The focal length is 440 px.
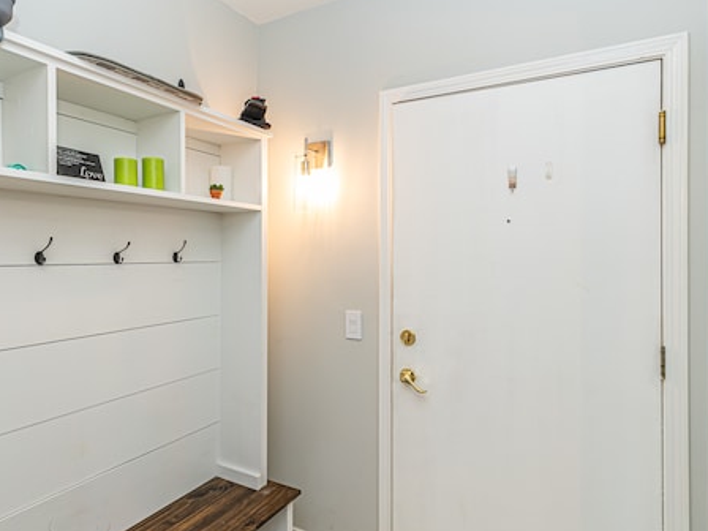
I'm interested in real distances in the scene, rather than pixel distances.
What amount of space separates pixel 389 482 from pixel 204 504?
0.76 metres

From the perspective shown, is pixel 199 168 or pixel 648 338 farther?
pixel 199 168

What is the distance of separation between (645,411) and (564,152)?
0.89 metres

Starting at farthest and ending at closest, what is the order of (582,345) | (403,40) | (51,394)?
(403,40) > (582,345) > (51,394)

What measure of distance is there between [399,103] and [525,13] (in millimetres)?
533

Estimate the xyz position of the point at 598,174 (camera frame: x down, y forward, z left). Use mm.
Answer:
(-300, 1537, -804)

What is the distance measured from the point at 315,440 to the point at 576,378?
114 centimetres

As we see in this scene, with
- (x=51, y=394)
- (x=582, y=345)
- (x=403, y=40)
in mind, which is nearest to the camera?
(x=51, y=394)

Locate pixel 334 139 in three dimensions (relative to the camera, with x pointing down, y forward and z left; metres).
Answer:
(-0.56, 2.00, 0.10)

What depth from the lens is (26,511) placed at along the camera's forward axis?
125cm

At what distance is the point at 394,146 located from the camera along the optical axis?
73.3 inches

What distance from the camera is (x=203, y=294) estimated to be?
189 centimetres

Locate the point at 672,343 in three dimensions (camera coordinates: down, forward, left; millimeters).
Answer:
(246, 1451, -987)

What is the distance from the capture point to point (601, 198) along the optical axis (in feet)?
5.03

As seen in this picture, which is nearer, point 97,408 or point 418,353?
point 97,408

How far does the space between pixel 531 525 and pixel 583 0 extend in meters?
1.84

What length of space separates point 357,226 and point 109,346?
1084 mm

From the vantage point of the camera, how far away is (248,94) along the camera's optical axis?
216 cm

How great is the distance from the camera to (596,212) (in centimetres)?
154

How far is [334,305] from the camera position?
2.00 metres

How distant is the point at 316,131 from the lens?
2.03 m

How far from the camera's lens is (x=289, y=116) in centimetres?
210

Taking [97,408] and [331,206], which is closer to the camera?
[97,408]
